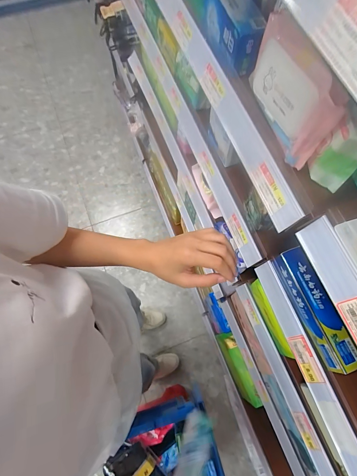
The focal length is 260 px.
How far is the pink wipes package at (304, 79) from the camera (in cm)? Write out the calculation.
Endpoints: (267, 22), (337, 128)
Real span ≈ 14.0 cm
Span in pixels = √((337 - 267)² + (128 - 22)²) = 127 px
Depth = focal length × real span / span in pixels = 260 × 14.0 / 127 = 28.7 cm
